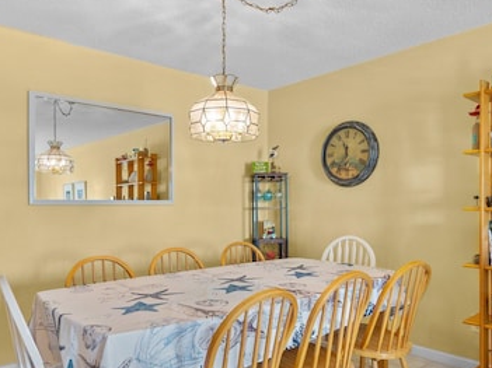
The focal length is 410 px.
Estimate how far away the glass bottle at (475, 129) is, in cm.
270.9
